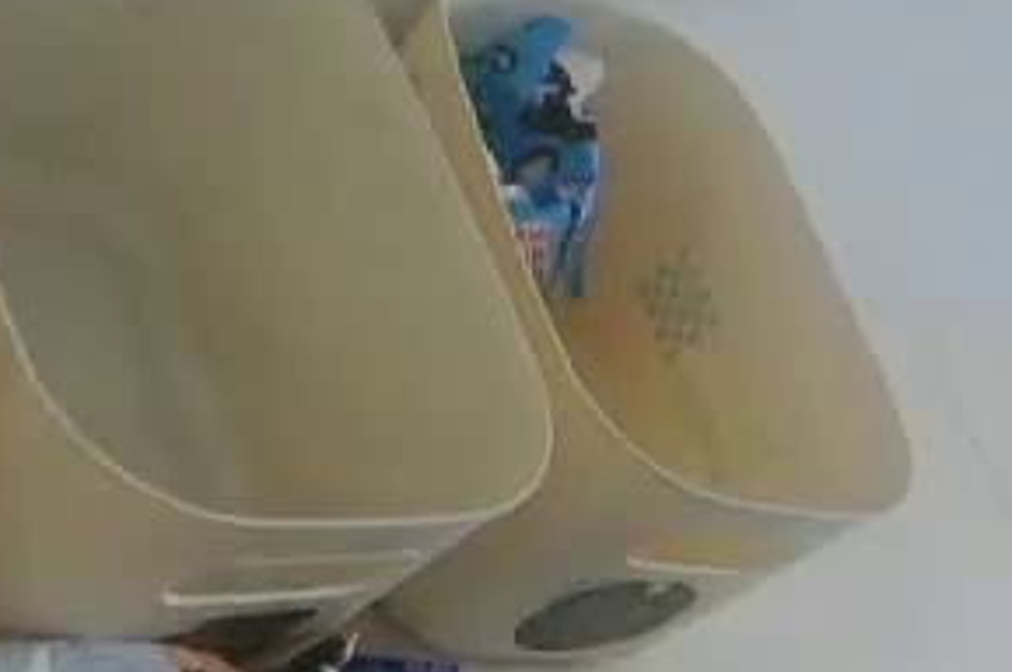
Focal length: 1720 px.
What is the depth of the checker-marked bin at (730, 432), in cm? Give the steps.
Physical span: about 24.9 cm
Edge pixels: (648, 636), (664, 30)
Span in the image = sqrt((664 - 648)^2 + (636 - 30)^2) = 606 px
Distance = focal length * physical span / span in the image = 1720 * 24.9 / 606 = 70.7 cm
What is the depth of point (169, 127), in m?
0.621
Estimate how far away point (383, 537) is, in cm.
46.3
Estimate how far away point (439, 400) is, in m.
0.533
